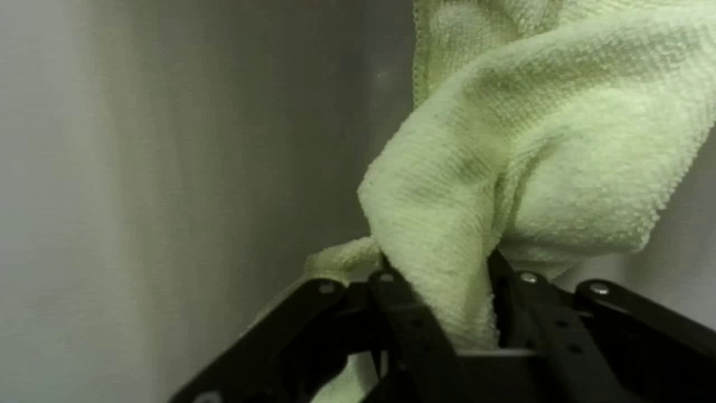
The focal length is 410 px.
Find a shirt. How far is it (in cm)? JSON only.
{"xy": [581, 184], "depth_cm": 11.9}
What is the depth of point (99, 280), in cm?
17.3
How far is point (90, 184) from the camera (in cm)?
15.9
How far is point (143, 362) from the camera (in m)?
0.188
